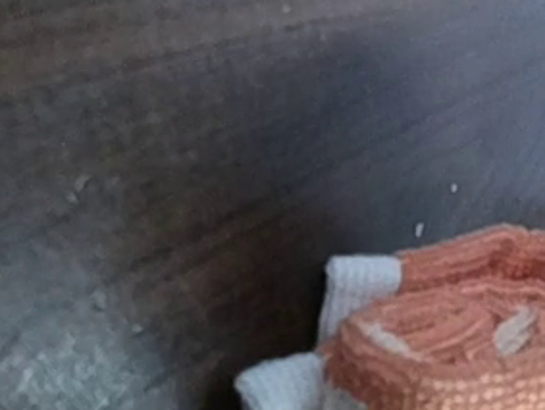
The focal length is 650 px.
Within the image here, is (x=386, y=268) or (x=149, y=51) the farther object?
(x=386, y=268)

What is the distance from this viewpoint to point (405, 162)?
0.132 metres

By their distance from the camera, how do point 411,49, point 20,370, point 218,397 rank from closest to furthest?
point 20,370
point 218,397
point 411,49

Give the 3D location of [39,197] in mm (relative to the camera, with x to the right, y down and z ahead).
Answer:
(-24, -1, 64)

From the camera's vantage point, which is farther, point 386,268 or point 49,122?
point 386,268

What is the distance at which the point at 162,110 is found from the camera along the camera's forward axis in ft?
0.252

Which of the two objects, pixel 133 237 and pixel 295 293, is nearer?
pixel 133 237

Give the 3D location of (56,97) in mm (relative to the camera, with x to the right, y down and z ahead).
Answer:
(-22, -11, 64)

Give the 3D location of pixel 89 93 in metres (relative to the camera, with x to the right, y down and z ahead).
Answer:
(-0.020, -0.012, 0.068)

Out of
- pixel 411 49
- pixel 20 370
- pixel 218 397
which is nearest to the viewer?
pixel 20 370

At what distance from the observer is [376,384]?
0.277 feet

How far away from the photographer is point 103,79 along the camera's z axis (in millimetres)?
69

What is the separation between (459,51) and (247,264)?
0.297ft

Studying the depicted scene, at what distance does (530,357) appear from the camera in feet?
0.274

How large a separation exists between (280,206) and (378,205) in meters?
0.032

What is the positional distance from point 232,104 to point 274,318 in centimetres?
3.4

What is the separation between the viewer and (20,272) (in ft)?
0.206

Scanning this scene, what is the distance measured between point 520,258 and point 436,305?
0.079 feet

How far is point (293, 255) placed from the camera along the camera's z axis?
102 mm

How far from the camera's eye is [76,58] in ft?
0.216

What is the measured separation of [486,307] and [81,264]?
6.2 centimetres

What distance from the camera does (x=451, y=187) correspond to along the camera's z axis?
155 millimetres
